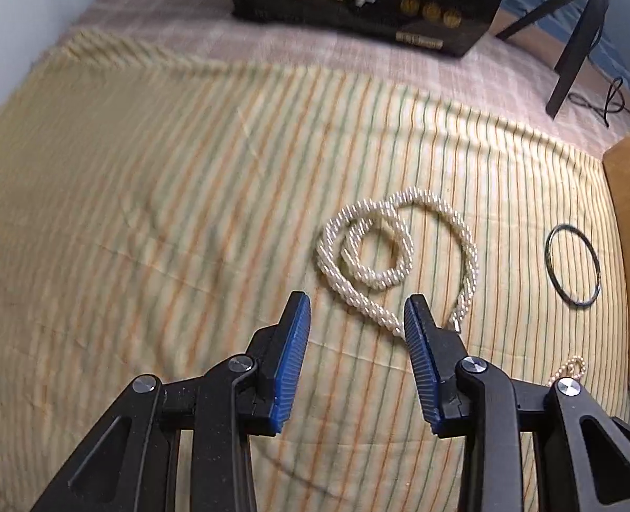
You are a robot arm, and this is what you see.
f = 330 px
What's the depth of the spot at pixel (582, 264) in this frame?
7.8 inches.
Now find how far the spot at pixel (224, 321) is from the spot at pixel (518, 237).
7.7 inches.
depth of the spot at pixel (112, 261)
6.3 inches.
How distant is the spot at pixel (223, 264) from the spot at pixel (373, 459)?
5.2 inches.
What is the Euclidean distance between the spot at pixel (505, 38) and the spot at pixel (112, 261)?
17.8 inches.
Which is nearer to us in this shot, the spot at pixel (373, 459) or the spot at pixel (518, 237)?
The spot at pixel (373, 459).
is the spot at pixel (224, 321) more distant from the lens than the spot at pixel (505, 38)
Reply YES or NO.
NO.
